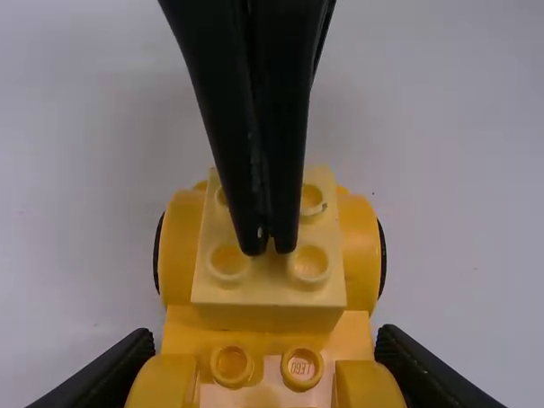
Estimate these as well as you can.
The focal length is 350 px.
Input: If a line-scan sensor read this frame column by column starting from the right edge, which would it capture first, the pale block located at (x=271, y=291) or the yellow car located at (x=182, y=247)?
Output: the pale block
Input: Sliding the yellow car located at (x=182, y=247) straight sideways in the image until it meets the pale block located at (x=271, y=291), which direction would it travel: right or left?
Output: right
